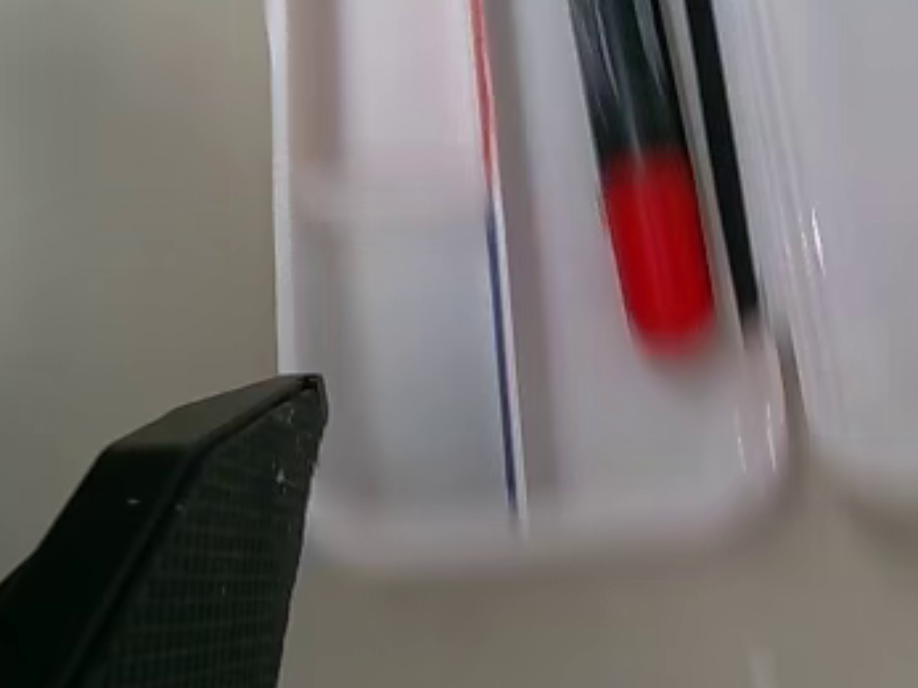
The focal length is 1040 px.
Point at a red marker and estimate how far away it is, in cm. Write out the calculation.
Location: (649, 189)
Opposite edges: (584, 80), (670, 65)
Apparent size = √((670 − 584)² + (80 − 65)²) = 87 px
True size ≈ 1.7 cm
Distance = focal length × true size / apparent size = 1040 × 1.7 / 87 = 20.3 cm
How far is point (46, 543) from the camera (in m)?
0.065
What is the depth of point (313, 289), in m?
0.190
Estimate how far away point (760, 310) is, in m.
0.199
